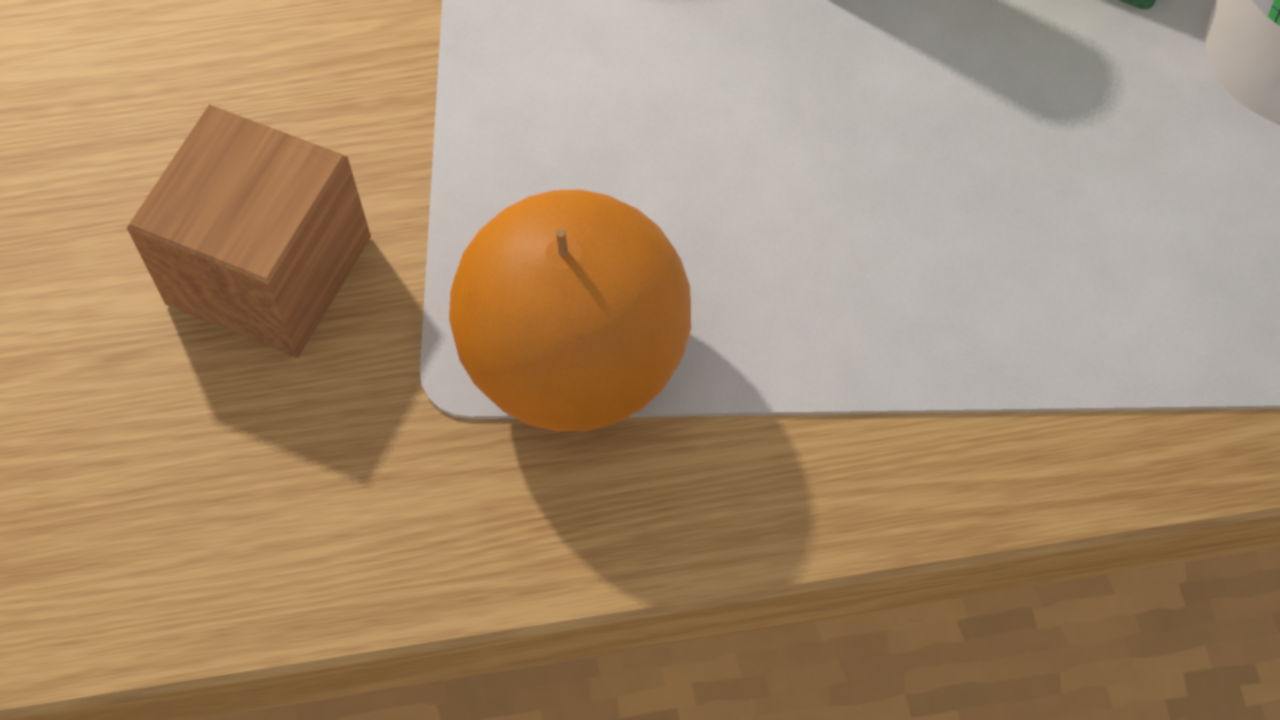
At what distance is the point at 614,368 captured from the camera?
0.505 metres

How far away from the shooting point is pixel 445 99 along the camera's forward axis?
60.3 centimetres

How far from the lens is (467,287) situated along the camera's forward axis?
20.17 inches

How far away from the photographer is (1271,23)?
0.559 metres

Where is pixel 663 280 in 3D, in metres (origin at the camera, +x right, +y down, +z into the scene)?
(0.006, -0.021, 0.511)

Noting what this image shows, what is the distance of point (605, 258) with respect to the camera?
0.504 metres

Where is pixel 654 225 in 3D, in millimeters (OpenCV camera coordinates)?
(4, -36, 524)

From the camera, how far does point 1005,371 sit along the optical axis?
55.2 centimetres

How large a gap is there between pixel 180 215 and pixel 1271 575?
0.849 m

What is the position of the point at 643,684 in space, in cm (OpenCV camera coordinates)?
(0.2, 19.5, 116.9)

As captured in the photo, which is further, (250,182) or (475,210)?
(475,210)

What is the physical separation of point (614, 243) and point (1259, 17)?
0.675ft

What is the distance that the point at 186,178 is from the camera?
0.540m

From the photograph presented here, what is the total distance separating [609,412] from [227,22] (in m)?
0.203

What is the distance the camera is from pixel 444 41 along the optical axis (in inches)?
24.14

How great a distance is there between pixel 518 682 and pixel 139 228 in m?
0.682

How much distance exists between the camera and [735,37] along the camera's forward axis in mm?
610

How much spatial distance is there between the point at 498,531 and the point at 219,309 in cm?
10.4

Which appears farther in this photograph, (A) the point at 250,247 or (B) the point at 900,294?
(B) the point at 900,294

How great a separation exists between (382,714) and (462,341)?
69.2cm

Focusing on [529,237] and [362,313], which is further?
[362,313]
